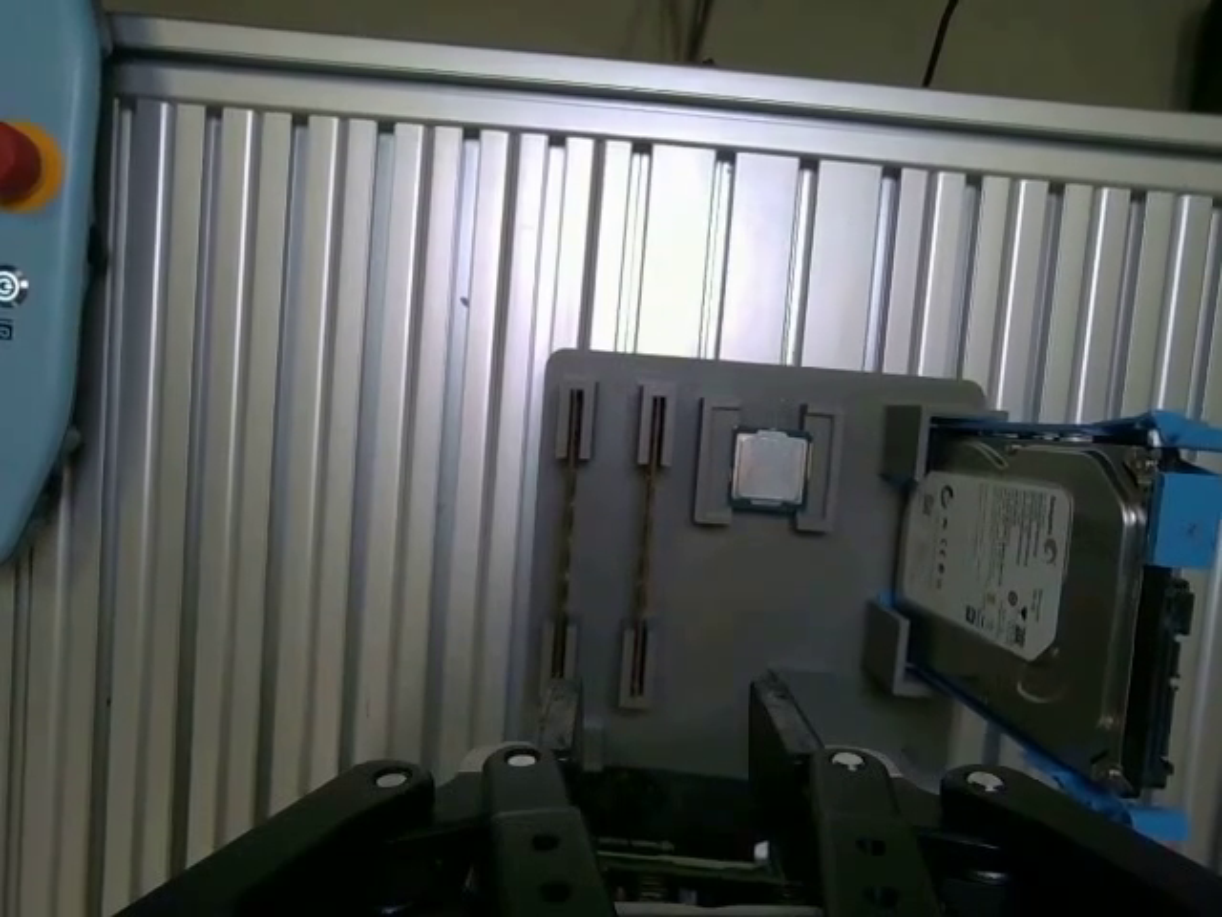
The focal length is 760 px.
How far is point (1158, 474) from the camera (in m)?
0.20
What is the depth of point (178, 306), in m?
0.35
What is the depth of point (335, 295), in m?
0.35
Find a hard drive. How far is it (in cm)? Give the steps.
Position in the image: (1045, 621)
Edges: (1023, 739), (1064, 436)
Size in the image = sqrt((1064 - 1023)**2 + (739 - 436)**2) = 306 px
Physical size ~ 10.1 cm
Distance = focal length * physical size / size in the image = 760 * 10.1 / 306 = 25.1 cm
